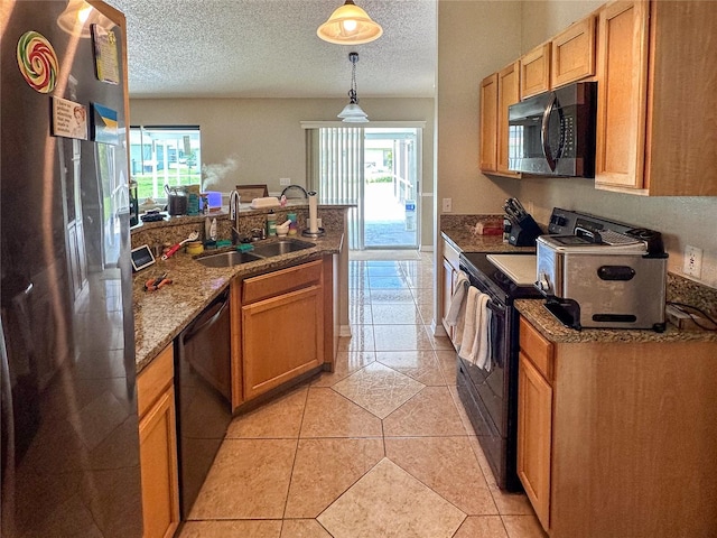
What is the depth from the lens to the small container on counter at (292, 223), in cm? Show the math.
Edges: (291, 212), (293, 235)
True span across the line of sight ≈ 16.7 cm
Span in the image = √((293 − 291)² + (235 − 212)²) = 23 px
Focal length ≈ 530 px
Distance = focal length × true span / span in the image = 530 × 16.7 / 23 = 384.8 cm
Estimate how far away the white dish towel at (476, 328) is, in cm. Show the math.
Edges: (474, 286), (474, 365)
True span across the line of sight ≈ 35.4 cm
Span in the image = 365 − 286 = 79 px
Distance = focal length × true span / span in the image = 530 × 35.4 / 79 = 237.5 cm
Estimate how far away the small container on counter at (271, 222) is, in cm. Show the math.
Edges: (271, 211), (271, 237)
True span across the line of sight ≈ 18.2 cm
Span in the image = 237 − 211 = 26 px
Distance = focal length × true span / span in the image = 530 × 18.2 / 26 = 371.0 cm
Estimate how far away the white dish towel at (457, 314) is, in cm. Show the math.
Edges: (463, 271), (452, 343)
True span across the line of sight ≈ 38.0 cm
Span in the image = √((463 − 452)² + (343 − 271)²) = 73 px
Distance = focal length × true span / span in the image = 530 × 38.0 / 73 = 275.9 cm
